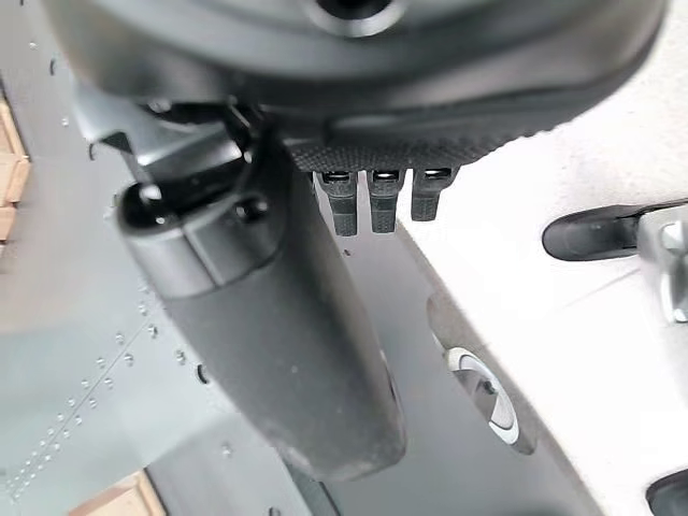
depth of point (271, 334)	7.2 centimeters
distance point (271, 334) to point (325, 313)	1.4 centimeters
point (410, 22) distance to camera	4.3 centimeters
camera range to point (337, 295)	8.2 centimeters
distance camera to point (67, 83)	28.3 centimeters
